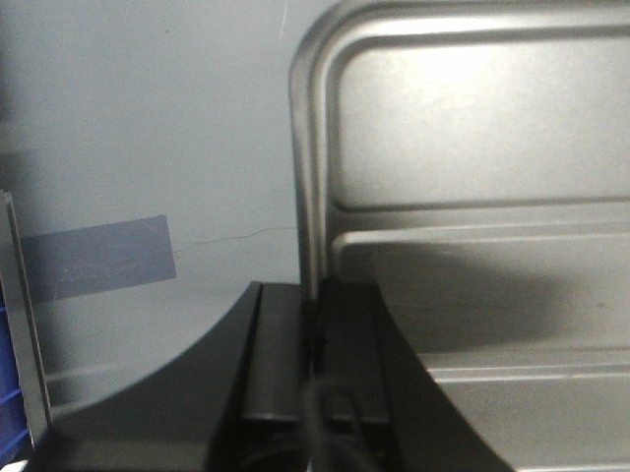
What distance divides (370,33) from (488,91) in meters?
0.030

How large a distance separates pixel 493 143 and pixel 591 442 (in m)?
0.093

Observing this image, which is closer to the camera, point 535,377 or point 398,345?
point 398,345

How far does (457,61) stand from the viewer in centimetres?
10.4

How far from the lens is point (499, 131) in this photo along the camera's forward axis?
0.110 m

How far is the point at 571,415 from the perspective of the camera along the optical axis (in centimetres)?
13.5

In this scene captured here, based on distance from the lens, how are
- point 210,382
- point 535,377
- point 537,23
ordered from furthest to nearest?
point 535,377 → point 537,23 → point 210,382

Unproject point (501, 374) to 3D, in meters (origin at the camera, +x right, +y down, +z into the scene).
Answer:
(0.053, 0.043, 0.131)

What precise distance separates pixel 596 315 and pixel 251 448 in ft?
0.318

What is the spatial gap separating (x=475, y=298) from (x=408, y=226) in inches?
1.05

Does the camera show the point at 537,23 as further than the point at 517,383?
No

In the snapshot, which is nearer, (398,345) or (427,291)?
(398,345)

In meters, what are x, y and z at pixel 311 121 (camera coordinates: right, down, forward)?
(0.002, -0.020, 0.103)

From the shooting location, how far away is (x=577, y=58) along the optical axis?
105 mm

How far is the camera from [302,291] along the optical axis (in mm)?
109

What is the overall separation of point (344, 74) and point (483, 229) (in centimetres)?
5.0

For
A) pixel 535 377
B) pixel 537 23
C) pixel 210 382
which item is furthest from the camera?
pixel 535 377

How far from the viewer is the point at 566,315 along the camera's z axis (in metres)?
0.125

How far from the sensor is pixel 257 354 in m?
0.089

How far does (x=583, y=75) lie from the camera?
0.350 ft

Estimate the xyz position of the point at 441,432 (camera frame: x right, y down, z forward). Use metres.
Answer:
(0.019, 0.029, 0.066)

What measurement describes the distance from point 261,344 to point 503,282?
0.211 feet

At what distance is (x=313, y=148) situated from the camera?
0.105 meters
